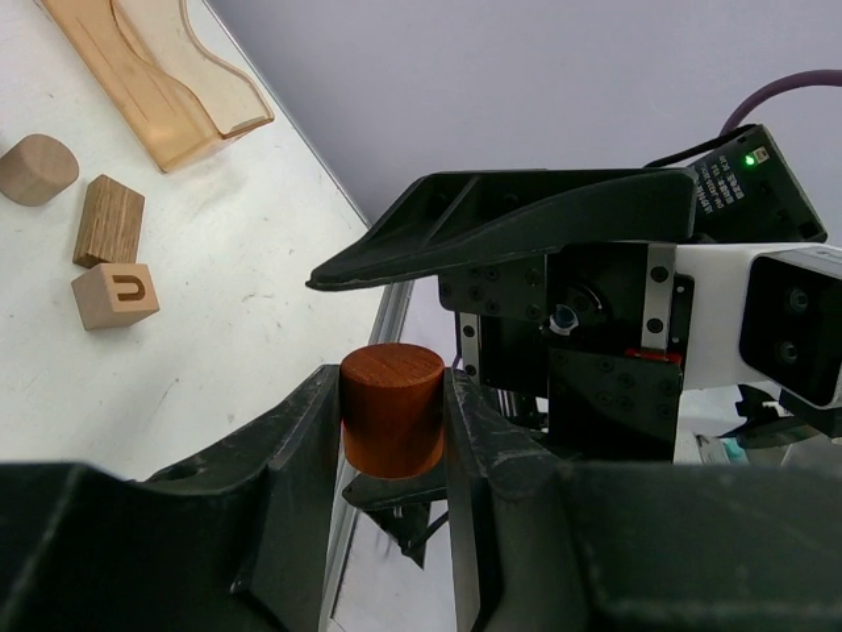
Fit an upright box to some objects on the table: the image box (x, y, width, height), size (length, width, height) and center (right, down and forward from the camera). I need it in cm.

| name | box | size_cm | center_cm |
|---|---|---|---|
| brown wooden block | [72, 263, 87, 67] | [3.3, 2.8, 3.0] | [-17.9, -0.9, 29.4] |
| brown wooden block | [72, 175, 73, 94] | [6.0, 3.1, 1.6] | [-19.4, -5.4, 31.4] |

